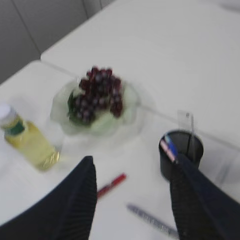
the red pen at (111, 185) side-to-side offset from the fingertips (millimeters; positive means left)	40
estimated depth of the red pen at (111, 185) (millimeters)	525
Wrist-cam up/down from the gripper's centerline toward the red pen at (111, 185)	down
